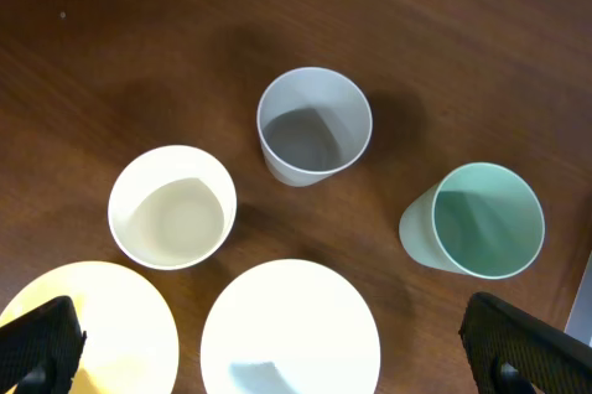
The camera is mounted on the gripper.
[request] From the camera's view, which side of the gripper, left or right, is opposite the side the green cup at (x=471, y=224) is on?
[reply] left
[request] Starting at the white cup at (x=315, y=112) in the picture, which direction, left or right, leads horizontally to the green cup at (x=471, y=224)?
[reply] right
